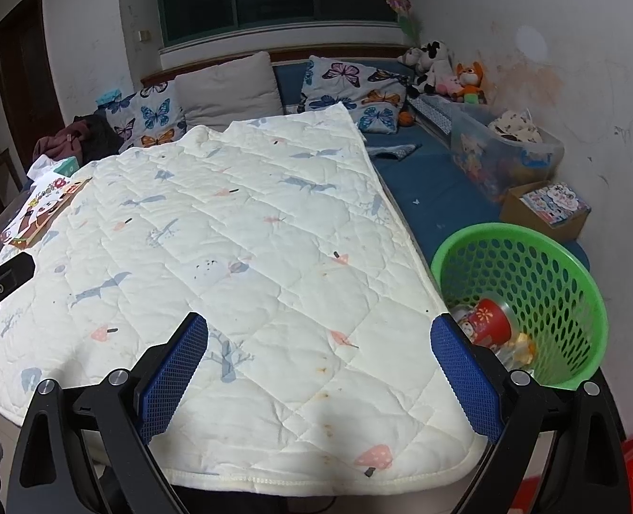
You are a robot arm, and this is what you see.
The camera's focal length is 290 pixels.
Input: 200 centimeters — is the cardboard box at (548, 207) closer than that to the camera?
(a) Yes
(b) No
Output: a
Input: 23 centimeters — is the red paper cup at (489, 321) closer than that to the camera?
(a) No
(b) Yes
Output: a
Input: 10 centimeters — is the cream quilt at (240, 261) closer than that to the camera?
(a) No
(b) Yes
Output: a
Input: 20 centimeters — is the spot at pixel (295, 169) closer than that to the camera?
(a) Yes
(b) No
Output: b
